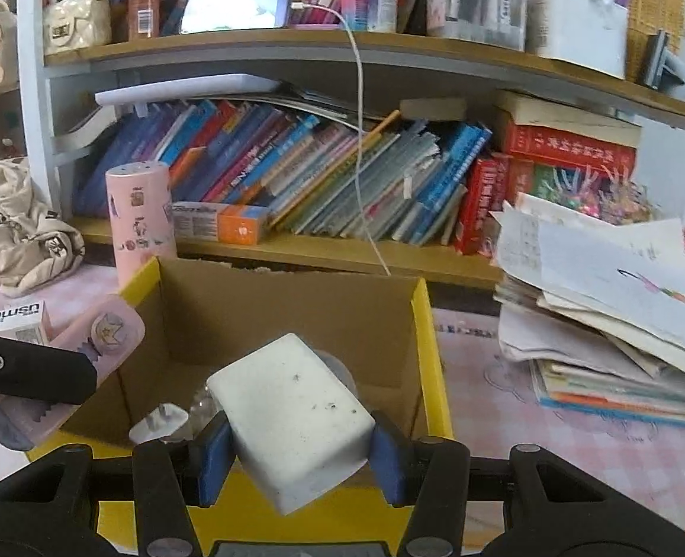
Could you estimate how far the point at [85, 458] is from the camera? approx. 7.4 cm
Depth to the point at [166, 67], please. approx. 70.5 cm
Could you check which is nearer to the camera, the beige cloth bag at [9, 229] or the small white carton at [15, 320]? the small white carton
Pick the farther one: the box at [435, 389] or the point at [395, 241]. the point at [395, 241]
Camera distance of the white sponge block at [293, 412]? approx. 13.1 cm
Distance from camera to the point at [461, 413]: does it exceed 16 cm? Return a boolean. true
